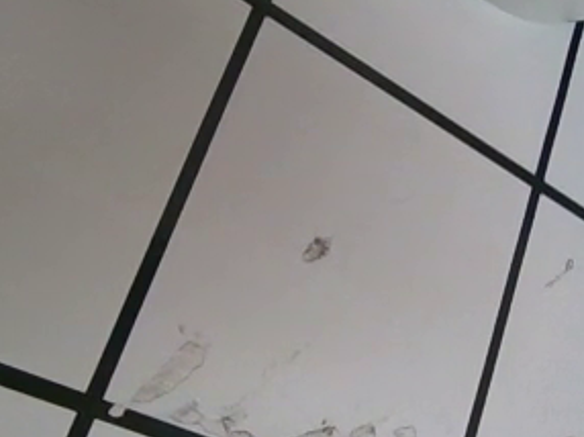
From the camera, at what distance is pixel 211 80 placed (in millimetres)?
188

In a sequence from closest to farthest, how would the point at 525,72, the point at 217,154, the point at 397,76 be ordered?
the point at 217,154 → the point at 397,76 → the point at 525,72

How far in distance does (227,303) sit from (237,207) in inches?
0.87

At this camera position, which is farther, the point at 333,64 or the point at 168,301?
the point at 333,64

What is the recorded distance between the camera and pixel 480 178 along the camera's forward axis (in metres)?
0.226

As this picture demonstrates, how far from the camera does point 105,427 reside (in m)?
0.170

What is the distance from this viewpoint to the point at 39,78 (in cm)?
17.0

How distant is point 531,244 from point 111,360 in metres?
0.126

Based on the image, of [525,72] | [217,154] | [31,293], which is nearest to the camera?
[31,293]

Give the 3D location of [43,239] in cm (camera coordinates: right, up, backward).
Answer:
(-5.0, -0.4, -16.7)

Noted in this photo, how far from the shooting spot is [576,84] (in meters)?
0.249

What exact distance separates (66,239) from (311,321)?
0.061 metres

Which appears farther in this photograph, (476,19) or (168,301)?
(476,19)

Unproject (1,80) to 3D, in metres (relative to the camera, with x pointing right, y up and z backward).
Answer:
(-0.058, 0.028, -0.166)

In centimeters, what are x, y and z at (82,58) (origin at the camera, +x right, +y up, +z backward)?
(-4.4, 3.4, -17.4)

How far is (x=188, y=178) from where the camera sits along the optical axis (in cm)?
18.4

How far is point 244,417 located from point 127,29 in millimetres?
90

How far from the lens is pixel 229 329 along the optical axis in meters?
0.185

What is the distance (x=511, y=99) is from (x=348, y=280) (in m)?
0.079

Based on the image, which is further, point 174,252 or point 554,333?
point 554,333

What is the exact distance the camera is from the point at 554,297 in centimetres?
23.6

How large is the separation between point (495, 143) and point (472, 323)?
0.171ft

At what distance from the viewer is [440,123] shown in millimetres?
220
